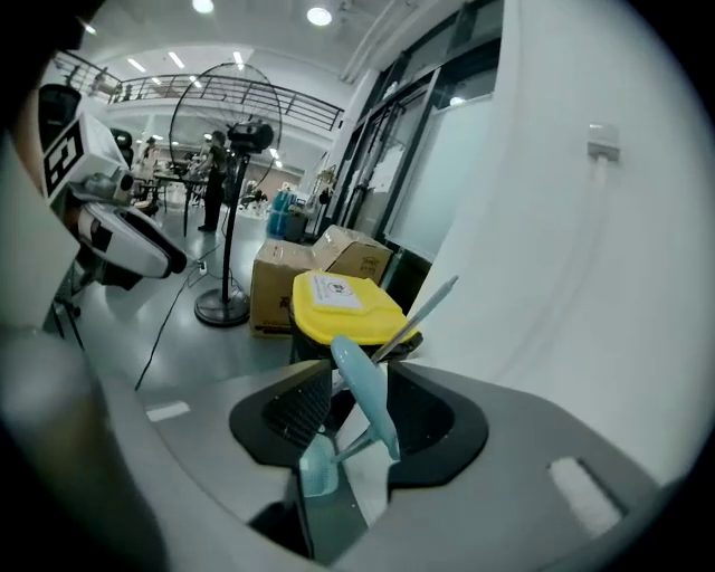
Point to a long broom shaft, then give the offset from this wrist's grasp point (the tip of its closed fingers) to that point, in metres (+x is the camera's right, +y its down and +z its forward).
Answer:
(420,313), offset (0.144, 0.018, 0.251)

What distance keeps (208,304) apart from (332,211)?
2844mm

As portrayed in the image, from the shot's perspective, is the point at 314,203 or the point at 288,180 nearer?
the point at 314,203

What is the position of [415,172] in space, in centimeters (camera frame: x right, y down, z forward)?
(46.8, -90.8, 122.4)

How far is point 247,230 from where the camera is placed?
114.18 inches

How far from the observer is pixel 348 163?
2914mm

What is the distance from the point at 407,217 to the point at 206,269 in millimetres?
1789

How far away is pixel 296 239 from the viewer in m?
3.273

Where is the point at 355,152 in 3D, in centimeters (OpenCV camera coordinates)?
(-5.2, -217.1, 243.0)

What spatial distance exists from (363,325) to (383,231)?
1.145 m

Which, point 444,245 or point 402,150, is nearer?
point 444,245

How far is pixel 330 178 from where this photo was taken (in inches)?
110.72

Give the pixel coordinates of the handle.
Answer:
(363, 384)

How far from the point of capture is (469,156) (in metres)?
0.769

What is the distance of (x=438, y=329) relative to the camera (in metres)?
0.483

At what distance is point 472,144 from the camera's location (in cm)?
74.7

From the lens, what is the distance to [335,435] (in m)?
0.557

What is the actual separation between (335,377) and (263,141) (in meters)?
1.058

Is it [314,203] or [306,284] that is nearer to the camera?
[306,284]
